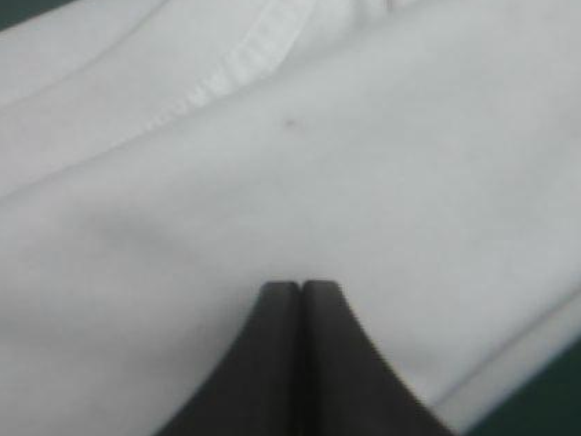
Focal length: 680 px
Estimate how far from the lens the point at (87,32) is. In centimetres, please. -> Roughly 14.5 cm from the viewpoint.
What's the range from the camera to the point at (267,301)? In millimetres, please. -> 108 mm or so.
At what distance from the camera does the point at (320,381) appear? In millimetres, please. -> 87 mm or so.
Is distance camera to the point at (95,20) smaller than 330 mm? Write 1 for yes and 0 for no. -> 1
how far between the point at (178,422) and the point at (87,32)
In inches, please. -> Just about 3.8 in.
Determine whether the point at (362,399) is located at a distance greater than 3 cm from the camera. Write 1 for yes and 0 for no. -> 1
